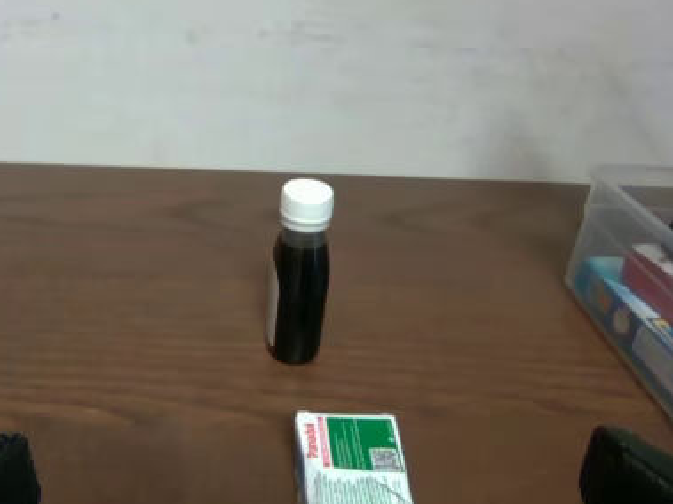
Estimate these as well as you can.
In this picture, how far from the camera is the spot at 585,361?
40.7 cm.
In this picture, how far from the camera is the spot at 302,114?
59.2 cm.
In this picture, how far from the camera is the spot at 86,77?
54.2 cm.
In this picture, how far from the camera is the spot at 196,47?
54.2 cm.
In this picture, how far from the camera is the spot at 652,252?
39.0 cm.
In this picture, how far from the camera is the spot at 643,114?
64.9 cm.
